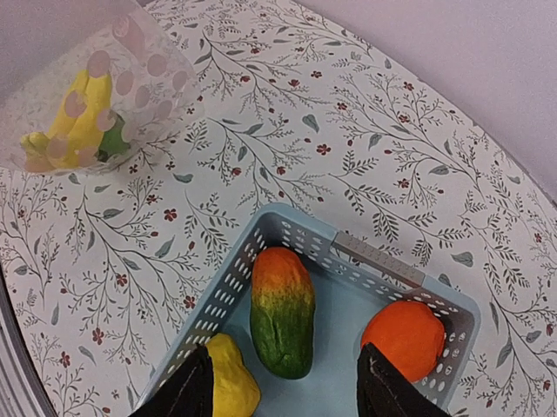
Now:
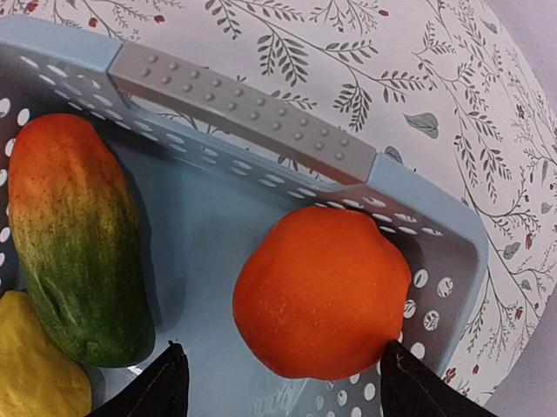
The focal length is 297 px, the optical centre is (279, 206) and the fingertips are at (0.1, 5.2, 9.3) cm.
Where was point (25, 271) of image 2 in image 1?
[262, 315]
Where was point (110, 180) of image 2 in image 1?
[308, 282]
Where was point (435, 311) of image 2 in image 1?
[457, 348]
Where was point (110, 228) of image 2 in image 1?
[309, 302]
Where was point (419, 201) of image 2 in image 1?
[443, 293]
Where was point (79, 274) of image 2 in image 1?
[292, 319]
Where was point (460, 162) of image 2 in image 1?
[488, 280]
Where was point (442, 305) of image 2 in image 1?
[460, 345]
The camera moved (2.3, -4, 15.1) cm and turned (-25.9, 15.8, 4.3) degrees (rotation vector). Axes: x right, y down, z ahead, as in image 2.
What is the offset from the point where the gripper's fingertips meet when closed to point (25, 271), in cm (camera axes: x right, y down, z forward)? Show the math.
Match in image 1: (262, 315)
Lens distortion: too large to triangulate
Depth by eye ≈ 8.5 cm
Right of the camera ≈ -10.0 cm
Down from the camera ≈ 2.6 cm
From the fingertips = (right, down, depth) - fingertips = (-10.0, 2.6, 8.5) - (0.1, 5.2, 9.3) = (-10.1, -2.6, -0.8) cm
Would closing now pinch that exact spot? no
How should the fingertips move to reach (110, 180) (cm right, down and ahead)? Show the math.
Match in image 1: (308, 282)
Lens distortion: too large to triangulate
Depth by eye ≈ 10.8 cm
Right of the camera ≈ -6.9 cm
Down from the camera ≈ -1.1 cm
From the fingertips = (right, down, depth) - fingertips = (-6.9, -1.1, 10.8) - (0.1, 5.2, 9.3) = (-7.0, -6.3, 1.5) cm
Would closing now pinch that exact spot? no
